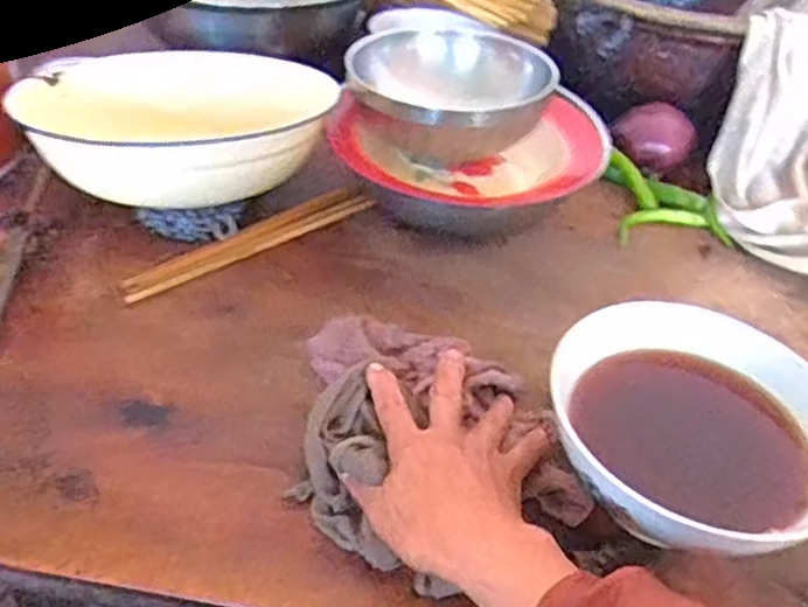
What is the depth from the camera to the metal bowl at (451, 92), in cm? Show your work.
Edges: (346, 84), (558, 84)
Real size across the view ≈ 17.7 cm
Apparent size = 558 − 346 = 212 px
Focal length ≈ 790 px
Depth = focal length × real size / apparent size = 790 × 17.7 / 212 = 66.0 cm
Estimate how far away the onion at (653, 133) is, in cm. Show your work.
Edges: (628, 110), (685, 161)
Real size across the view ≈ 7.3 cm
Apparent size = √((685 − 628)² + (161 − 110)²) = 76 px
Depth = focal length × real size / apparent size = 790 × 7.3 / 76 = 75.9 cm
